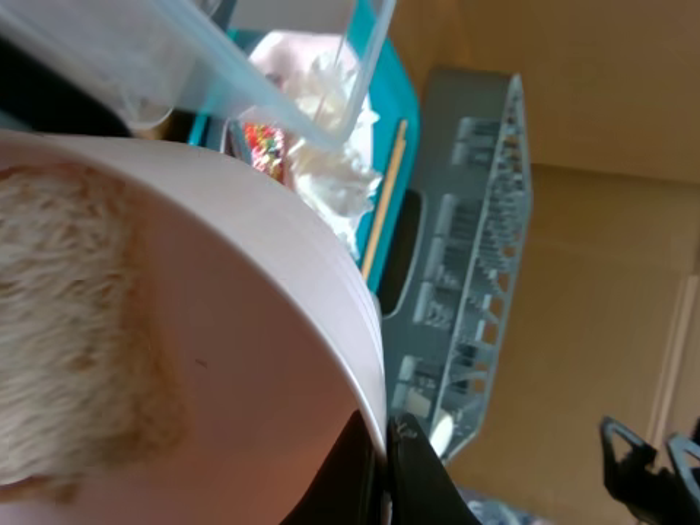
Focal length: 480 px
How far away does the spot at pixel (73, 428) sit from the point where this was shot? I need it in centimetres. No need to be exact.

13

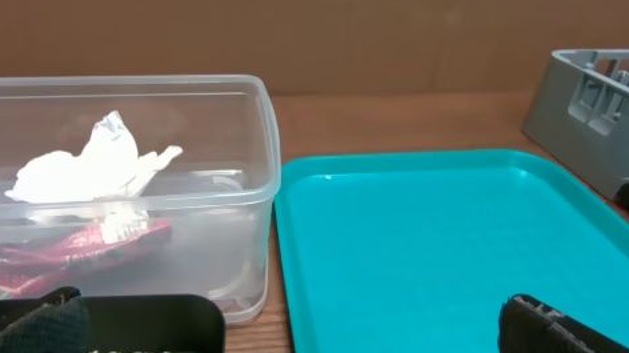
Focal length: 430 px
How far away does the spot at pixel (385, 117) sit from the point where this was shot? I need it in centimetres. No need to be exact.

58

